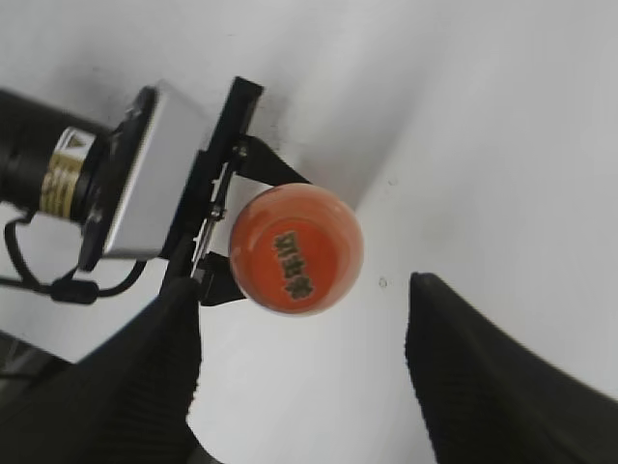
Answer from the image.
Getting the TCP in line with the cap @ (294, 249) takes 0.3cm left and 0.4cm up.
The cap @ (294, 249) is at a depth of 14.4cm.
